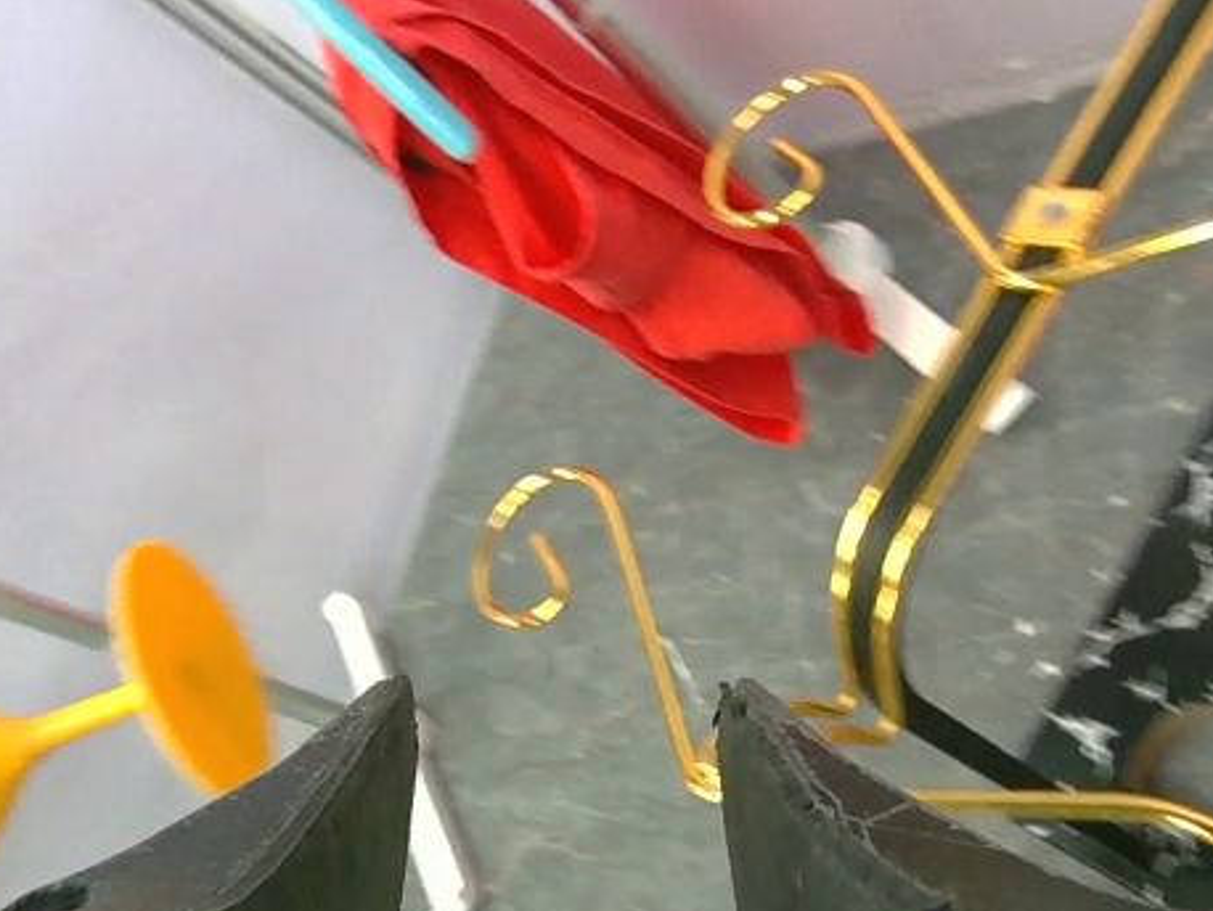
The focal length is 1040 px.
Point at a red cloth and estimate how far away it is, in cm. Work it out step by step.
Pixel: (581, 213)
Opposite edges: (488, 277), (638, 95)
Span in pixels = sqrt((638 - 488)^2 + (277 - 95)^2) = 236 px
True span ≈ 10.4 cm
Depth = focal length * true span / span in pixels = 1040 * 10.4 / 236 = 45.8 cm
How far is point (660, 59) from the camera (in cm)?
53.7
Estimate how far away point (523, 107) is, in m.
0.39
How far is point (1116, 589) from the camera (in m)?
0.47
